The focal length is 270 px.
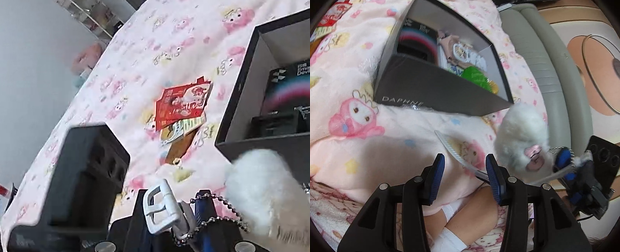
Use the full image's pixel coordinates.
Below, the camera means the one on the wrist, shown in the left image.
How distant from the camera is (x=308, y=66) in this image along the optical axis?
0.342 m

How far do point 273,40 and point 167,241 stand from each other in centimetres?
37.7

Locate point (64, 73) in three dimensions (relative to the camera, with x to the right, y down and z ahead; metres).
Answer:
(-0.893, -0.512, 2.500)

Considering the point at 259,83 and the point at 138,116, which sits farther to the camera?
the point at 138,116

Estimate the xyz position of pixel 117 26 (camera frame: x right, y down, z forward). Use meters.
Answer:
(-0.423, -1.086, 2.778)

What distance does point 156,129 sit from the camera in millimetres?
597

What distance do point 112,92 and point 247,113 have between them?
687 millimetres

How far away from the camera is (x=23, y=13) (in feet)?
7.484

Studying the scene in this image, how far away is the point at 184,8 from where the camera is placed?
0.949m

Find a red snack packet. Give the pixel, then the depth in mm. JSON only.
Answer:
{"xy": [182, 106], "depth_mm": 569}

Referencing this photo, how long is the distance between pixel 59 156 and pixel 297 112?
0.856 feet

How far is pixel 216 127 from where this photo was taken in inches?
18.04

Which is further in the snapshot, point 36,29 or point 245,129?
point 36,29

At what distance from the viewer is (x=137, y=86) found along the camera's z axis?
77.3 centimetres

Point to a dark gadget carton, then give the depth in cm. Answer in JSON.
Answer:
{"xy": [299, 90], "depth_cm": 33.0}

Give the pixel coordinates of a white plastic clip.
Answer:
[160, 207]

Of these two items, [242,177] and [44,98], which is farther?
[44,98]

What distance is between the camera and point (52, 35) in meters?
2.458

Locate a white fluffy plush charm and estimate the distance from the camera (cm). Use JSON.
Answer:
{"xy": [267, 192], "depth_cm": 13.4}

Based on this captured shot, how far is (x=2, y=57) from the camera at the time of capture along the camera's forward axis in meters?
2.149

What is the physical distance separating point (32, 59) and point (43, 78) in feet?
0.699

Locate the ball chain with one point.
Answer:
(213, 219)
